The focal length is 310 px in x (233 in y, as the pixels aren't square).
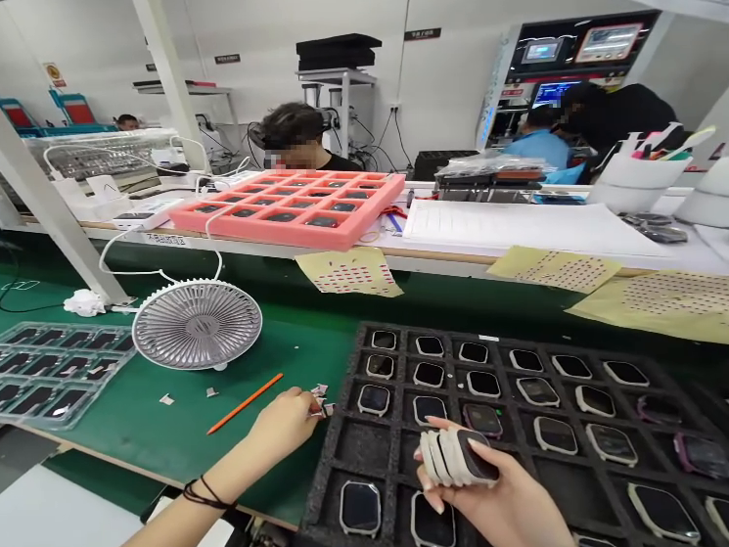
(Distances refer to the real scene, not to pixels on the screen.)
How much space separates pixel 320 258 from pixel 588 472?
444 mm

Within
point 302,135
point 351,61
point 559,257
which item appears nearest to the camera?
point 559,257

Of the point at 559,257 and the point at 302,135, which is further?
the point at 302,135

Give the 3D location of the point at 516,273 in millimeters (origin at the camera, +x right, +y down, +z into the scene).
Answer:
(187, 1, 430)

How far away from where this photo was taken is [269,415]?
1.132 feet

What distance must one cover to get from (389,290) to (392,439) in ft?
0.85

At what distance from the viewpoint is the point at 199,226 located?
0.47 metres

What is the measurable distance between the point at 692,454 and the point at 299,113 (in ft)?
4.09

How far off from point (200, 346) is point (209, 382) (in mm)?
114

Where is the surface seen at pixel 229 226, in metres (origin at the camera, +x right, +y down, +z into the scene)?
(-0.204, -0.094, 0.442)

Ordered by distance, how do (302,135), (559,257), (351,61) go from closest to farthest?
(559,257), (302,135), (351,61)

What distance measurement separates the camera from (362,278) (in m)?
0.49

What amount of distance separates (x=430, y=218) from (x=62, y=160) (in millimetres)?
786

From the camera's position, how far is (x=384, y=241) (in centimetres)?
44.8

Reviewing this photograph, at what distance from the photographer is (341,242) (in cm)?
40.8

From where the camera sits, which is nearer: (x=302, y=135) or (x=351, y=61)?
(x=302, y=135)

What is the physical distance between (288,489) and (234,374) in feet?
0.70

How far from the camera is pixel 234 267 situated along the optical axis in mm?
1079

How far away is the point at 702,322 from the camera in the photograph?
0.44 meters

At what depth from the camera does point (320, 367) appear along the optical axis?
0.51 meters

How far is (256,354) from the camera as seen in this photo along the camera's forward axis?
52.5 centimetres

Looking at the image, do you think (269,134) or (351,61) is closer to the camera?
(269,134)

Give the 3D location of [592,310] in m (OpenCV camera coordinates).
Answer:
(0.295, 0.066, 0.464)
